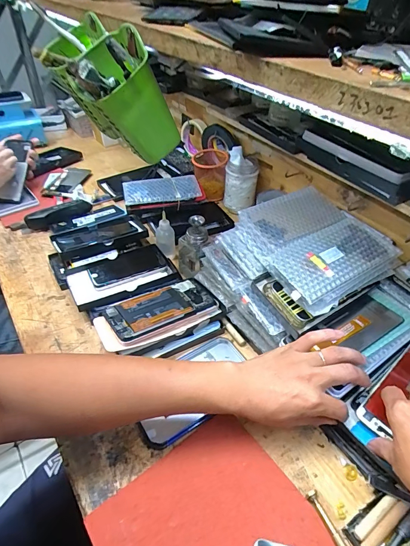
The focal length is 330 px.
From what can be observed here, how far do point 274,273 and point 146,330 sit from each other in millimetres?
199

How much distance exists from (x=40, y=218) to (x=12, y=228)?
62 millimetres

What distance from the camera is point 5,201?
74.8 cm

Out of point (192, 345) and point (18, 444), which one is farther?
point (18, 444)

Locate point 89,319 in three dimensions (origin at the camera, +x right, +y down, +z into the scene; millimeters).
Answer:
(-188, 76, 545)

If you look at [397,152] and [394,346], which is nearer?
[397,152]

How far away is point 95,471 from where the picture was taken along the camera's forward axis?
1.273ft

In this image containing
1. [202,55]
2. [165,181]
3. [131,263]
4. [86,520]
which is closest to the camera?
[202,55]

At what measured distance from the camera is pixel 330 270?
1.455ft

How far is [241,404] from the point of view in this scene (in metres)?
0.369

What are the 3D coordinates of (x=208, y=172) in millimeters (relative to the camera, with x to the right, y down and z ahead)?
(9, -265, 875)

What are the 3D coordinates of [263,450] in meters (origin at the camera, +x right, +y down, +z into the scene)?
(0.073, 0.221, 0.415)

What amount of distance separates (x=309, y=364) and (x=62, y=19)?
0.573 metres

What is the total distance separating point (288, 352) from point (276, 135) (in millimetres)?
402

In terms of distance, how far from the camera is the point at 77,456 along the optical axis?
0.398 meters

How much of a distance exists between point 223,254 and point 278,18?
34.7 cm

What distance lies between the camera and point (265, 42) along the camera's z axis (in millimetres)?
226

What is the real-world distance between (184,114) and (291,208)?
537mm

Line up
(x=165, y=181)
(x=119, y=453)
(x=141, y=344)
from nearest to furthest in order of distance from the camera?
(x=119, y=453) < (x=141, y=344) < (x=165, y=181)

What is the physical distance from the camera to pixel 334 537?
1.145 feet

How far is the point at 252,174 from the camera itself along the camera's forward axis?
72.5 cm

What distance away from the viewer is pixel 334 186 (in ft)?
2.013

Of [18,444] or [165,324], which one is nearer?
[165,324]
